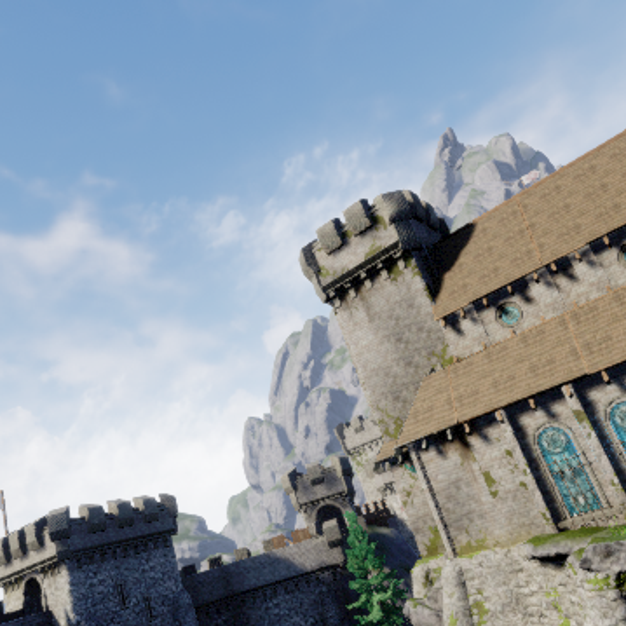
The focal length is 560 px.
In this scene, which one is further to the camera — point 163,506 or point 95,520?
point 163,506

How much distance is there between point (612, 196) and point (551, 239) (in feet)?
10.6

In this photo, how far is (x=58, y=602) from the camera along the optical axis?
36.8 m

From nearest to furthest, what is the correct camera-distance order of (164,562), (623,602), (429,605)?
1. (623,602)
2. (429,605)
3. (164,562)

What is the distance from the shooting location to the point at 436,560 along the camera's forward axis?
97.4 ft

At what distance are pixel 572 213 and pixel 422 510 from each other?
1736 centimetres

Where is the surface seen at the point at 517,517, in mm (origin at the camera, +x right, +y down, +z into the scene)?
(8987, 9227, 25390)

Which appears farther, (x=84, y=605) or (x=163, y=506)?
(x=163, y=506)

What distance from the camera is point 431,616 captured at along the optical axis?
26.9m

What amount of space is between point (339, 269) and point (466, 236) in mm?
7753

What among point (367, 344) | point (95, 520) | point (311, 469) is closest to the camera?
point (367, 344)

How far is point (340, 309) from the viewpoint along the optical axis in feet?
117

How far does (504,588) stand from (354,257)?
64.1ft

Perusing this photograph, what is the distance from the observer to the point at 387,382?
3323 cm

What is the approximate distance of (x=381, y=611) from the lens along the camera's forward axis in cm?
4146

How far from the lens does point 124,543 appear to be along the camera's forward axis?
40.8 metres

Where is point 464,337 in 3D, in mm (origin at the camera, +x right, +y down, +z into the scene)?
(8043, 1463, 31071)

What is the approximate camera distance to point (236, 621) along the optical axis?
4706 cm

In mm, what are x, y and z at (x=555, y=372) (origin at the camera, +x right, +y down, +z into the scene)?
(10442, 2714, 25359)

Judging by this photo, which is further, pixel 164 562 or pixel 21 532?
pixel 164 562

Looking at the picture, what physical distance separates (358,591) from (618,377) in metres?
28.6

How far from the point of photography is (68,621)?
35.8m

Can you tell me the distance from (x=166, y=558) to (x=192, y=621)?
5198 millimetres
